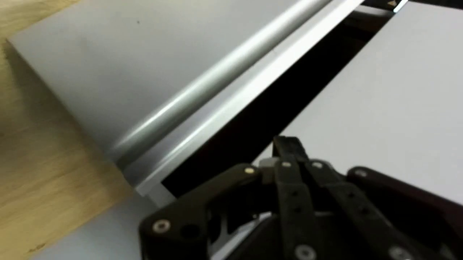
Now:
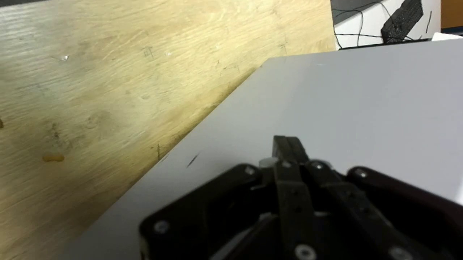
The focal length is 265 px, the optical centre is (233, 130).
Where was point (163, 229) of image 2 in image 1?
on the gripper
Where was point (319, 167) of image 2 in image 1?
on the gripper
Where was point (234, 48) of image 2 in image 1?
out of view
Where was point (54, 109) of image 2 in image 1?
out of view
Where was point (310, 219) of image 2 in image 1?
on the gripper
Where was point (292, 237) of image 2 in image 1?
on the gripper
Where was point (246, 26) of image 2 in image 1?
out of view
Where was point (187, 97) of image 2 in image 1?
out of view
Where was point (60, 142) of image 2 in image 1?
out of view
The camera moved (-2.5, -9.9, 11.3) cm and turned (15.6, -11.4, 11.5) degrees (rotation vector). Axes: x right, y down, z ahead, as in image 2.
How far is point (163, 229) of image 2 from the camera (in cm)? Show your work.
In image 1: it moves with the camera, so can't triangulate
Depth ≈ 8.5 cm
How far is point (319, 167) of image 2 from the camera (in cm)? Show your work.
In image 1: it moves with the camera, so can't triangulate
Depth ≈ 12.6 cm
